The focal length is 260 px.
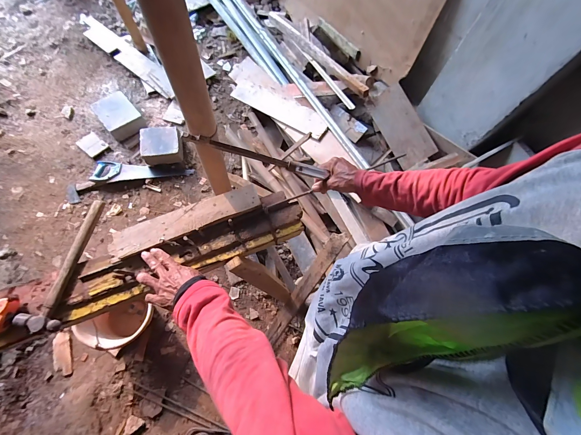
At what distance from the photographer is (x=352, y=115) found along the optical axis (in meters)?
1.61

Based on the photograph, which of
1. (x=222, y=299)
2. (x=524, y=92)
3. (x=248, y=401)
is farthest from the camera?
(x=524, y=92)

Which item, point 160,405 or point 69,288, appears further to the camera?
point 160,405

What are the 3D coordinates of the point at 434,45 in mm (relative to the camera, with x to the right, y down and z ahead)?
(754, -900, 1374)

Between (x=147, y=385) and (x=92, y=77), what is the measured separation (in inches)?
84.15

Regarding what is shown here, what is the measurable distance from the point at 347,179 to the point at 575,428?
0.51m

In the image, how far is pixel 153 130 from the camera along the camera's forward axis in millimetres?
1634

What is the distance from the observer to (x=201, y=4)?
7.390 feet

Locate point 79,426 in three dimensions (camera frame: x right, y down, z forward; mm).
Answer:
(-892, 887, 1116)

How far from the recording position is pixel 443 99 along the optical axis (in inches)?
50.01

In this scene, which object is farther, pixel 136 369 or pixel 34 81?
pixel 34 81

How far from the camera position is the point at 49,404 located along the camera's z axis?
1144mm

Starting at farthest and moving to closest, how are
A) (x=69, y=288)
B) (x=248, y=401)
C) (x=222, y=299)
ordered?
(x=69, y=288) > (x=222, y=299) > (x=248, y=401)

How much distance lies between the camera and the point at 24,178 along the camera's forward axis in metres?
1.56

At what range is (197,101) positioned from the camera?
501 mm

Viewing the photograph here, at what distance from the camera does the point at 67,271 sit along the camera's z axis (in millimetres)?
547

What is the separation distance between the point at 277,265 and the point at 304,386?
71.8cm

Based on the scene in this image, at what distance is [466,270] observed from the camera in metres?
0.10

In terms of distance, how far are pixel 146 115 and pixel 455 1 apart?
1.88 metres

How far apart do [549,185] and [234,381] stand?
354 millimetres

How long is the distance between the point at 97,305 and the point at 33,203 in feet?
4.80

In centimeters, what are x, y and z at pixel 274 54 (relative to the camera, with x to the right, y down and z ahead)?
(-10.5, -110.4, 177.8)
